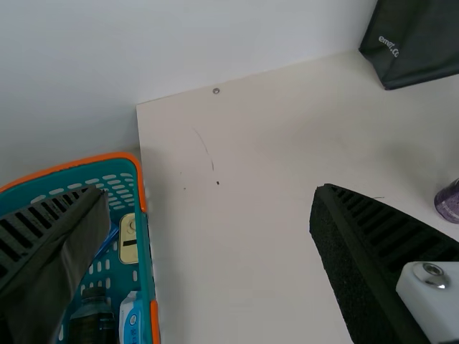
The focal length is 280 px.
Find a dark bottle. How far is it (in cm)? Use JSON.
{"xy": [92, 315], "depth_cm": 47.3}
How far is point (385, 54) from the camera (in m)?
0.521
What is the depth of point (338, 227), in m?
0.090
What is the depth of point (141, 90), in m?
0.551
